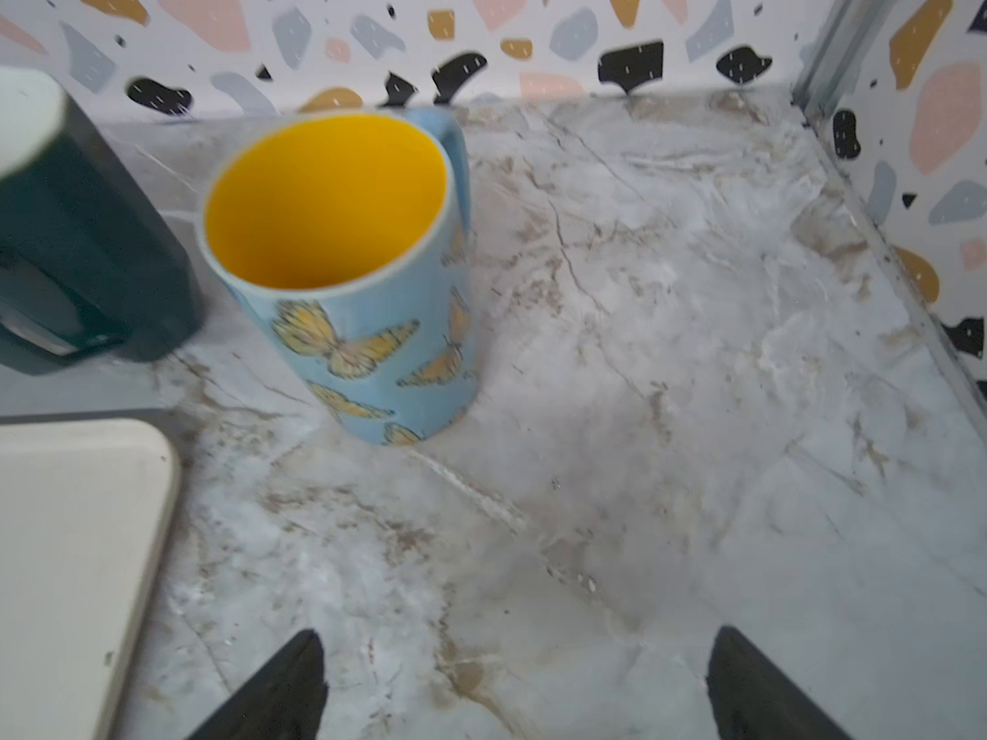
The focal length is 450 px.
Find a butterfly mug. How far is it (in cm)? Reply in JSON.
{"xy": [334, 212], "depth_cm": 19.0}
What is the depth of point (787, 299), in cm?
27.4
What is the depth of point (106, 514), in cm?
21.4
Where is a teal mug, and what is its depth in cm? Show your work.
Pixel: (45, 262)
Edges: (44, 74), (44, 372)
Span in pixels = 372 - 74 = 298 px
Physical span ≈ 11.5 cm
Distance = focal length × physical span / span in pixels = 450 × 11.5 / 298 = 17.4 cm
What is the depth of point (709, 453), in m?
0.230
